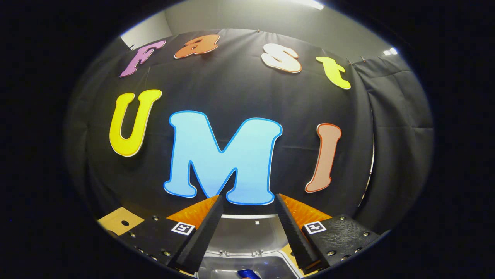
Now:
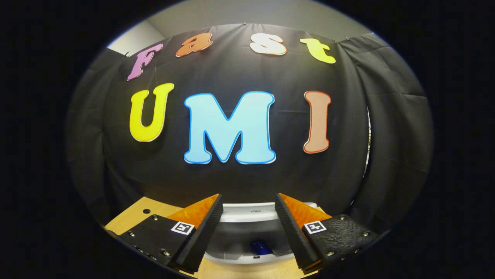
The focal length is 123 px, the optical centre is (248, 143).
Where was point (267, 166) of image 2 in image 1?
[263, 206]
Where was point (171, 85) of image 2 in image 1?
[159, 93]
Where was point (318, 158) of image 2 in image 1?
[317, 197]
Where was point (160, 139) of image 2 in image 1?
[139, 157]
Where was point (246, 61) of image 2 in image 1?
[255, 76]
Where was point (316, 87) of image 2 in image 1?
[328, 116]
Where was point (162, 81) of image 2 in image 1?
[151, 86]
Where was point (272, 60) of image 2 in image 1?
[284, 77]
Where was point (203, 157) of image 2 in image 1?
[186, 190]
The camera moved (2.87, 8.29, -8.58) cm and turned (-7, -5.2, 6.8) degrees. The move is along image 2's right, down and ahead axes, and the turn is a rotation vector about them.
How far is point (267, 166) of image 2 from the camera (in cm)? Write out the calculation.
In image 1: (263, 206)
Lens distortion: too large to triangulate
Depth ≈ 46.2 cm
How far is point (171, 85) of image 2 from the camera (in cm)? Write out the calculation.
In image 1: (159, 93)
Lens distortion: too large to triangulate
Depth ≈ 41.0 cm
